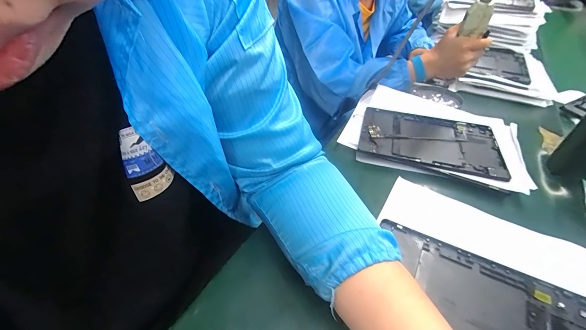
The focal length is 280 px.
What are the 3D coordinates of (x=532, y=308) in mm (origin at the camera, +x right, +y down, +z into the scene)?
(256, 154, 304)

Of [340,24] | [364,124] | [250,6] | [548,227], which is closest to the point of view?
[250,6]

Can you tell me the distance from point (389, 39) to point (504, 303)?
797 millimetres

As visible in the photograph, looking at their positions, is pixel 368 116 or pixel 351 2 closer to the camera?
pixel 368 116

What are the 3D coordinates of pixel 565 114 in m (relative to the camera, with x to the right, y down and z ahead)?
(0.623, -0.115, 0.654)

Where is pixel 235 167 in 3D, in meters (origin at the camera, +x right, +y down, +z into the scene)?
(-0.069, 0.003, 0.339)

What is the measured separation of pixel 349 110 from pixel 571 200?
0.40 meters

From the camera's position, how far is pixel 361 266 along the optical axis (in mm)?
262

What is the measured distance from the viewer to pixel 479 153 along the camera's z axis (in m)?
0.49

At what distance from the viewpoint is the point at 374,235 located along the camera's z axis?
0.28 metres

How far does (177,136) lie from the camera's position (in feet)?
0.83

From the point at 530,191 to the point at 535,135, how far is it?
0.21 meters

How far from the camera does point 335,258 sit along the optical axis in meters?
0.27

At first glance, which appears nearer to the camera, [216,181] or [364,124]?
[216,181]

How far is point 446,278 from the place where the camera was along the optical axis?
0.33 metres

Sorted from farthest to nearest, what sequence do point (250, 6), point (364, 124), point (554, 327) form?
1. point (364, 124)
2. point (554, 327)
3. point (250, 6)

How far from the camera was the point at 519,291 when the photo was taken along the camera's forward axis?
31.7 centimetres

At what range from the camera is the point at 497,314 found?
11.85 inches

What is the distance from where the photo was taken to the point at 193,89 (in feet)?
0.79

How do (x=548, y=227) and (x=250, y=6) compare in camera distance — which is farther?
(x=548, y=227)

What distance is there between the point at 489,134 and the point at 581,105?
363mm

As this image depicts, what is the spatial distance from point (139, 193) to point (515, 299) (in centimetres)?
40.5

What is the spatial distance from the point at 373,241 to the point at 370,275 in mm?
32
